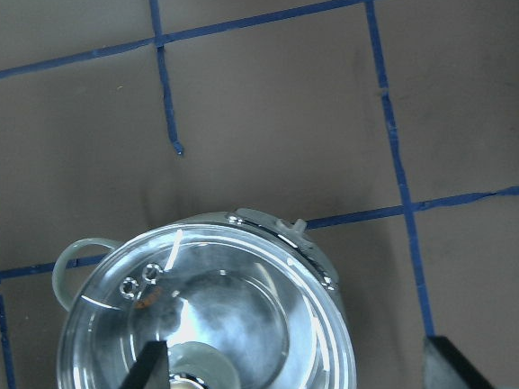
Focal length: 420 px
Distance between end-effector fingertips and the lid in centimetres? Digits only.
Answer: 27.6
